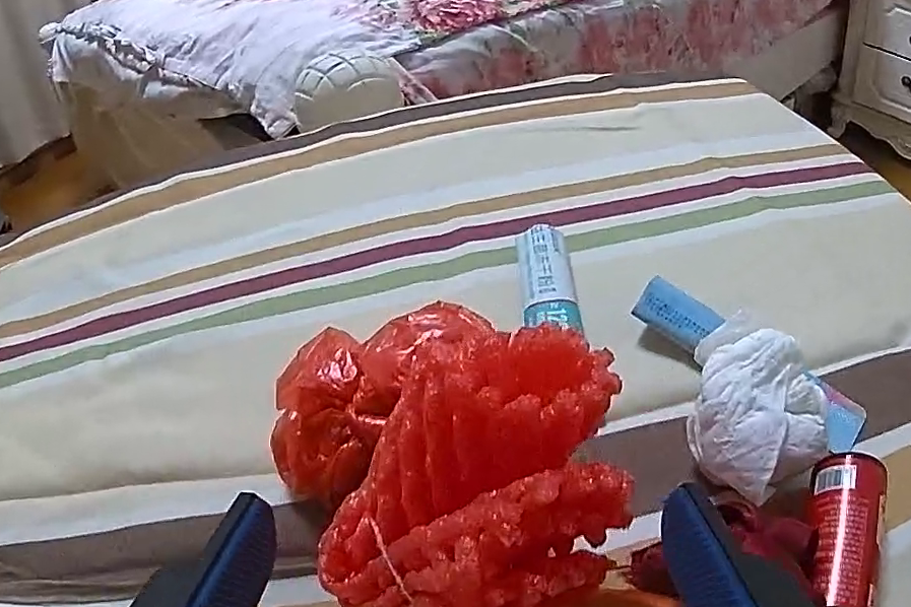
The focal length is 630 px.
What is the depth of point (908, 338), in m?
0.197
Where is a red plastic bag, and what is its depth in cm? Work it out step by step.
Position in the image: (337, 391)
Edges: (280, 475), (419, 308)
Size in the image = sqrt((419 - 280)**2 + (475 - 308)**2) = 217 px
Physical size ~ 6.3 cm
Distance = focal length * physical size / size in the image = 630 * 6.3 / 217 = 18.3 cm
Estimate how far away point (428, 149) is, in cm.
33.5
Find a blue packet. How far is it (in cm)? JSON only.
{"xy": [682, 320], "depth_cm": 20.2}
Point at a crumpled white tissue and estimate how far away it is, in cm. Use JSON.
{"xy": [754, 421], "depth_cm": 15.0}
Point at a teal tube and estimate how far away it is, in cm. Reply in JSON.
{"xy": [545, 279], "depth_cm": 22.9}
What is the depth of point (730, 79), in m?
0.376
